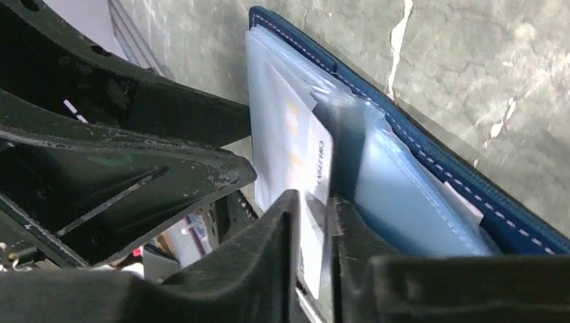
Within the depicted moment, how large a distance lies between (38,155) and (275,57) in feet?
0.322

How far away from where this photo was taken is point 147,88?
0.199 metres

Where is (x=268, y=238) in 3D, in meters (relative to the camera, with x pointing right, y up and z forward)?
(-0.004, -0.018, 0.099)

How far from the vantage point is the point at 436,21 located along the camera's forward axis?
0.315ft

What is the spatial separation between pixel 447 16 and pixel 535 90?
27mm

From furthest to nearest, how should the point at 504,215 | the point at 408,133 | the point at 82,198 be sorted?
the point at 82,198 > the point at 408,133 > the point at 504,215

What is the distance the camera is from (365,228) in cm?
10.3

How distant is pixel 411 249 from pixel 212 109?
4.94 inches

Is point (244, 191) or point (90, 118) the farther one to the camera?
point (244, 191)

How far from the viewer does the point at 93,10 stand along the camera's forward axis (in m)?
0.571

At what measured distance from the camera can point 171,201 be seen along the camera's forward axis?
0.187 m

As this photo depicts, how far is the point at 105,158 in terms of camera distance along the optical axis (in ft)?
0.563

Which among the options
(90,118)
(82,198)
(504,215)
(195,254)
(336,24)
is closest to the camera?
(504,215)

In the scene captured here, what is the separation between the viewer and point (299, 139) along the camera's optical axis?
0.152m

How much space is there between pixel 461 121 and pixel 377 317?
0.076 metres

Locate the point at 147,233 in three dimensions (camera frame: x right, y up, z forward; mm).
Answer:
(-58, -30, 187)

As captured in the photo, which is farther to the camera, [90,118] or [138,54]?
[138,54]

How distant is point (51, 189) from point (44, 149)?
0.062 feet

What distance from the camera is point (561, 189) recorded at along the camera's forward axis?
79mm

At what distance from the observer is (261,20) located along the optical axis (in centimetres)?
17.4

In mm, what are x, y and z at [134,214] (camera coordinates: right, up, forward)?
(-64, -23, 190)

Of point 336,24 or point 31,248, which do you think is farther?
point 31,248

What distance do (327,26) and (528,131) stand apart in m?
0.077
